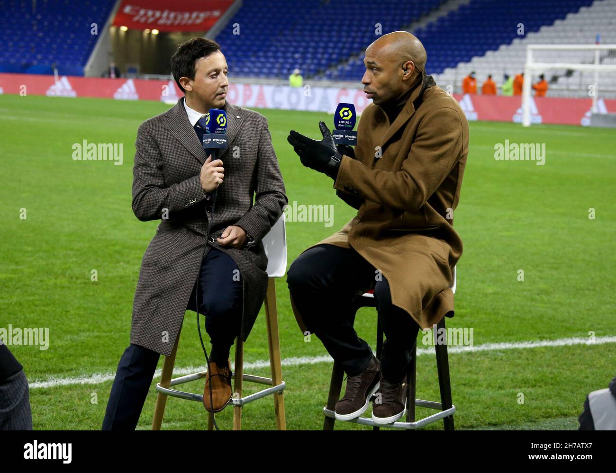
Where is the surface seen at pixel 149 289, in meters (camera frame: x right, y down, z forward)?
(-0.69, 0.23, 3.65)

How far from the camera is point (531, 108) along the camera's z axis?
89.2 feet

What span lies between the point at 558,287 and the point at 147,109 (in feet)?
73.0

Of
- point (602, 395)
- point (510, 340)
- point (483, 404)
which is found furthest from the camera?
point (510, 340)

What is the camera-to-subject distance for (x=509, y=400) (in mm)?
4480

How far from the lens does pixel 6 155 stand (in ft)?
45.5

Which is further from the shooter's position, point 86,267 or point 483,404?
point 86,267

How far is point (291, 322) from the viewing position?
5.95 meters

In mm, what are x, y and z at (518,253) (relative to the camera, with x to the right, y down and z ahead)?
(2086, 164, 8328)

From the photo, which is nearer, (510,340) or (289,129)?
(510,340)

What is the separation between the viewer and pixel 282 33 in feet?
146

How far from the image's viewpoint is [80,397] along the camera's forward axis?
4363 millimetres

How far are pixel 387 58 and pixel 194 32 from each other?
4698cm

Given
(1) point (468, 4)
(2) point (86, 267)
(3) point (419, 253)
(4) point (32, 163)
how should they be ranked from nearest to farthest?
1. (3) point (419, 253)
2. (2) point (86, 267)
3. (4) point (32, 163)
4. (1) point (468, 4)

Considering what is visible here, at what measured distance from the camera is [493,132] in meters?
22.4

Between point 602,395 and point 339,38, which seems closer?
point 602,395

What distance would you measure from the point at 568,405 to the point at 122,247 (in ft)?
16.0

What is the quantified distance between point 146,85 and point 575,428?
32.5 meters

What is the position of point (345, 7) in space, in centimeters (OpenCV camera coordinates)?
(194, -1194, 4388)

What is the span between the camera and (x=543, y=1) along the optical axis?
125 ft

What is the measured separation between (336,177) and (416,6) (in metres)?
40.7

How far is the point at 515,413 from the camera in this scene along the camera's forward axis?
429 centimetres

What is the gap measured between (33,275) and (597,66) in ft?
61.9
